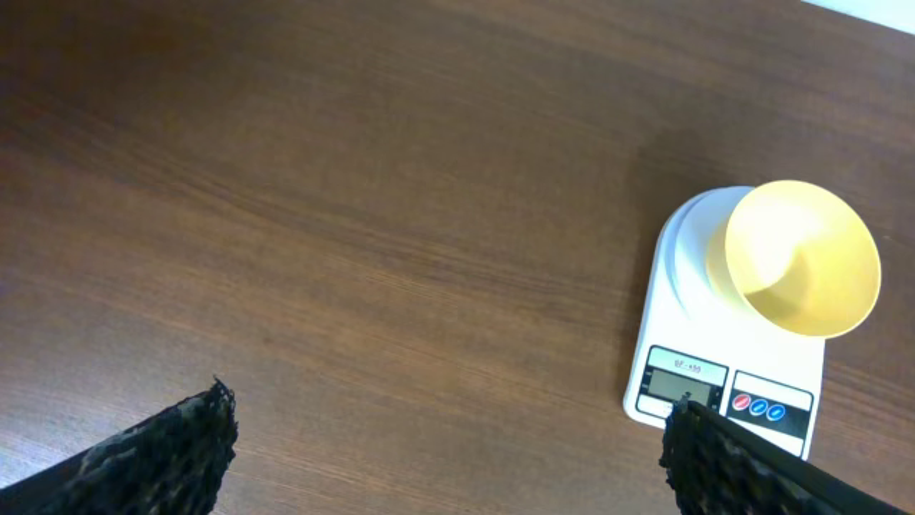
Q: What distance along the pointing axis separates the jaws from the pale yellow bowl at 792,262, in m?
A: Roughly 0.272 m.
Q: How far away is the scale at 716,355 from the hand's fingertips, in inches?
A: About 14.1 in from the scale at 716,355.
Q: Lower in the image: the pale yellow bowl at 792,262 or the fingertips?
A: In the image, the fingertips appear lower than the pale yellow bowl at 792,262.
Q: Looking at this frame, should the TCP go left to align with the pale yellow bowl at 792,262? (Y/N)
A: N
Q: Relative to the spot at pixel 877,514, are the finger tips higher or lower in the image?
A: In the image, the finger tips appear higher than the spot at pixel 877,514.
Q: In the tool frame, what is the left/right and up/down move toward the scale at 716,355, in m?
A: To line the gripper up with the scale at 716,355 in its own frame, it should move 0.213 m to the right and 0.166 m down.
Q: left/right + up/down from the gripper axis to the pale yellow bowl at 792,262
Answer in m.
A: It's 0.278 m to the right and 0.099 m down.
